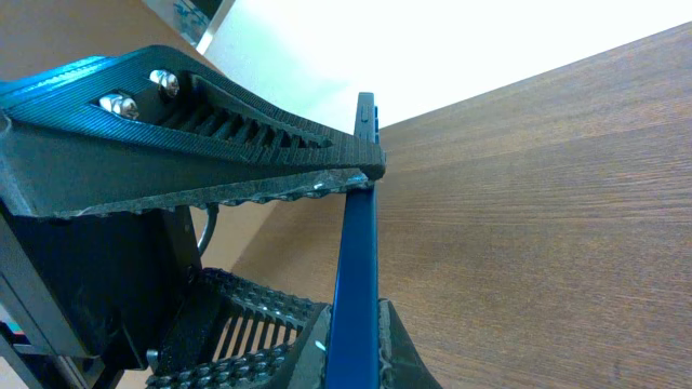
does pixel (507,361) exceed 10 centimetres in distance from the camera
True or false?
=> True.
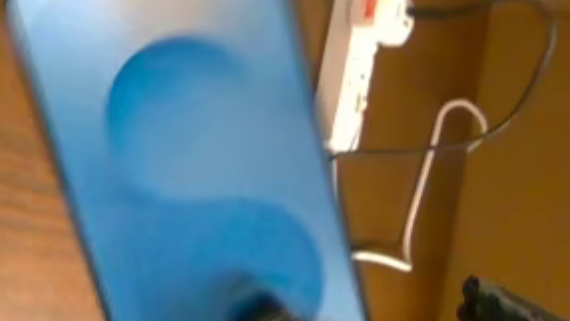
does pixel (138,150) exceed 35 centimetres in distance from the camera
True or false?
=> False.
